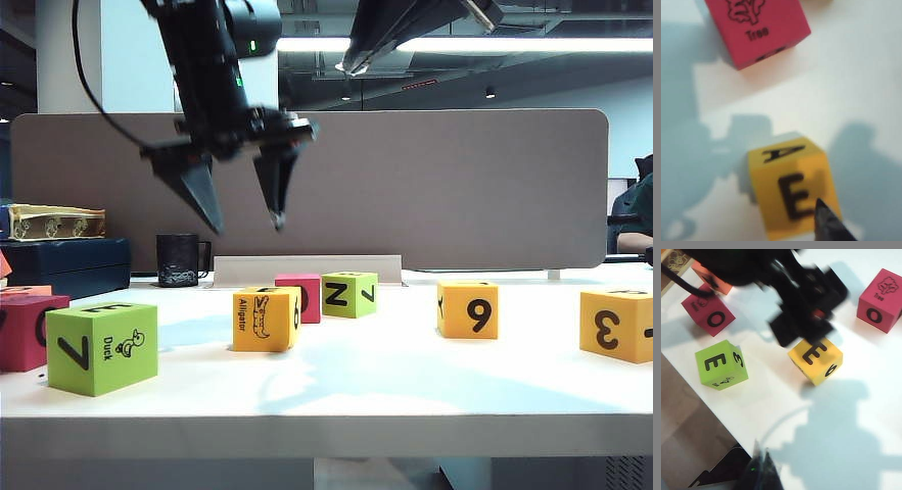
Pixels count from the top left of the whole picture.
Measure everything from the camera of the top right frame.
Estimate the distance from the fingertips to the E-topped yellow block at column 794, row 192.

8.0 centimeters

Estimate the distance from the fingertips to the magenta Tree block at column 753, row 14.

10.7 centimeters

